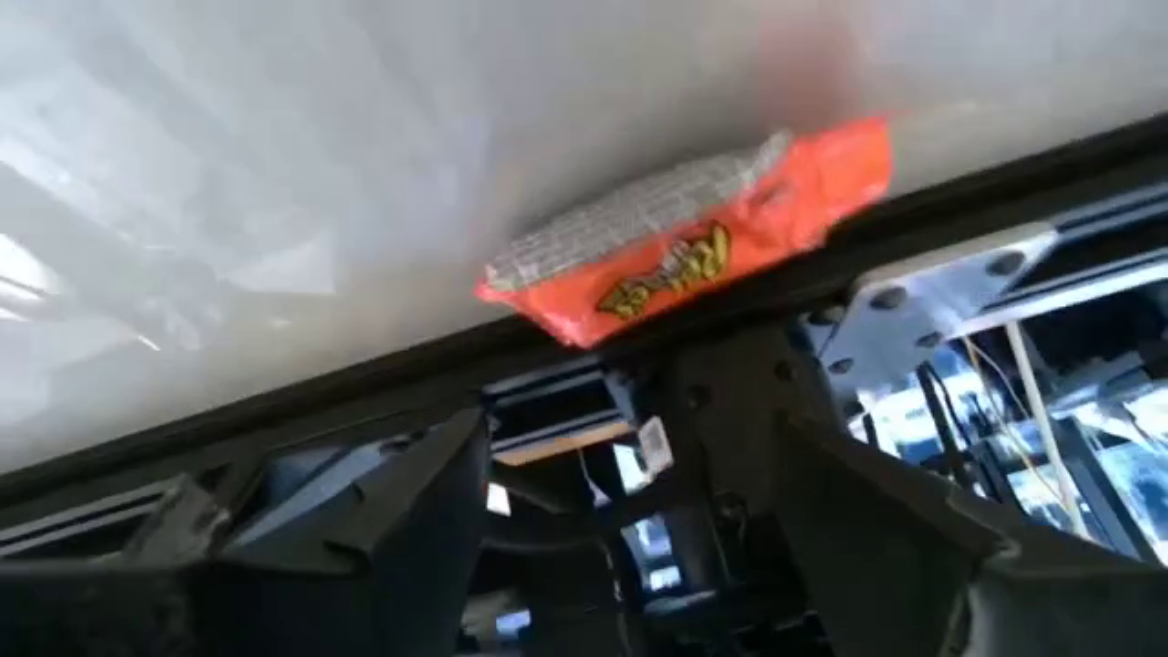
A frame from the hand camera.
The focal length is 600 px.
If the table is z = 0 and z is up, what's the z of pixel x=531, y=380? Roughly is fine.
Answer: 18 millimetres
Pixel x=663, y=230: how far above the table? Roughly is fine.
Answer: 19 millimetres
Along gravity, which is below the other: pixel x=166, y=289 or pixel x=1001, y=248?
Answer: pixel x=166, y=289
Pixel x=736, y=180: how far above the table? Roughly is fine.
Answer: 17 millimetres
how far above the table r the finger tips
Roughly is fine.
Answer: 53 millimetres
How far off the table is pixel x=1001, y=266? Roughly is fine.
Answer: 22 millimetres
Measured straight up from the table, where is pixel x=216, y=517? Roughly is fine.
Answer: 32 millimetres
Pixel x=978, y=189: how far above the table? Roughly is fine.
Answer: 0 millimetres
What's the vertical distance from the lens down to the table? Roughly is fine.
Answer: 82 millimetres
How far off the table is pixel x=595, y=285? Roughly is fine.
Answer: 20 millimetres
